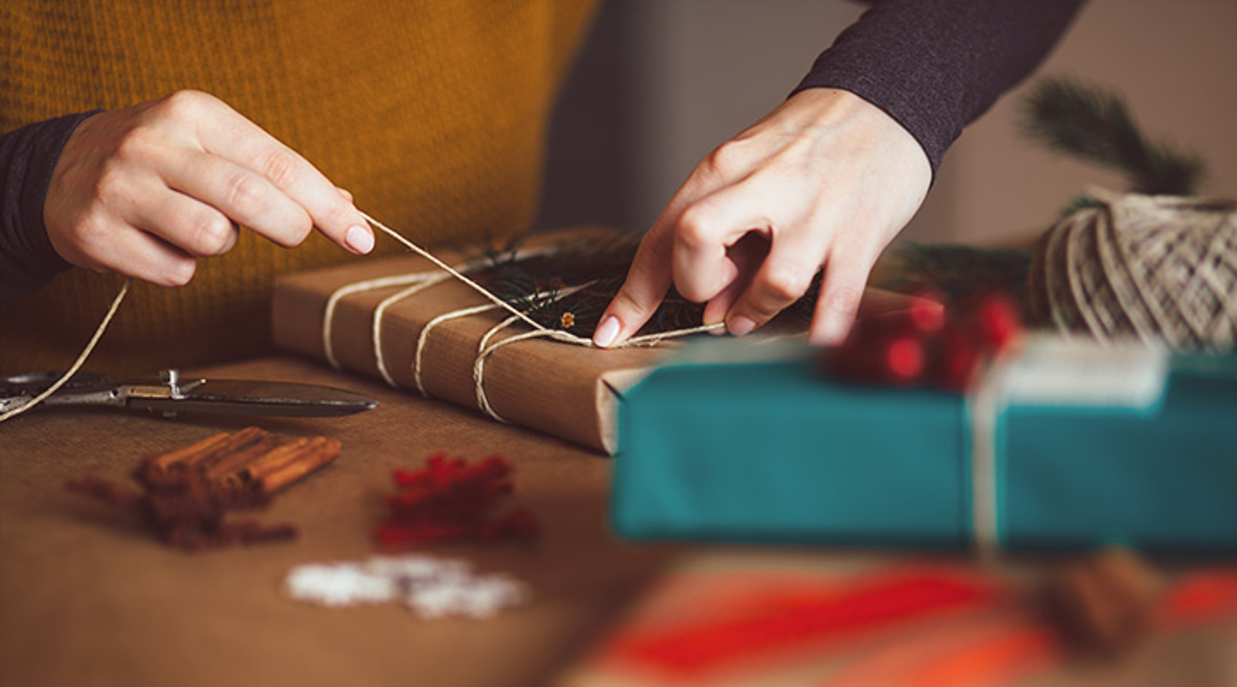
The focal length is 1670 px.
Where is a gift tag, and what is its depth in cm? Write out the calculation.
Position in the image: (1084, 373)
Edges: (997, 373), (1167, 373)
Size in the image = 1167 - 997 = 170 px
Physical size: about 7.1 cm
Depth = focal length * physical size / size in the image = 1670 * 7.1 / 170 = 69.7 cm
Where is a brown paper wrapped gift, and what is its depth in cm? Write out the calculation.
Position in the image: (456, 346)
Edges: (277, 291), (614, 397)
Size in the image = sqrt((614 - 277)^2 + (397 - 291)^2) = 353 px
Physical size: about 21.1 cm
Depth = focal length * physical size / size in the image = 1670 * 21.1 / 353 = 99.8 cm
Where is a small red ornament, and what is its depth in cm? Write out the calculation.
Position in the image: (925, 344)
Edges: (820, 366), (1021, 323)
Size in the image = sqrt((1021 - 820)^2 + (366 - 323)^2) = 206 px
Physical size: about 8.7 cm
Depth = focal length * physical size / size in the image = 1670 * 8.7 / 206 = 70.5 cm
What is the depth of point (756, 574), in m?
0.696
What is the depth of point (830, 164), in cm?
99.5
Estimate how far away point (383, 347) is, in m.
1.059
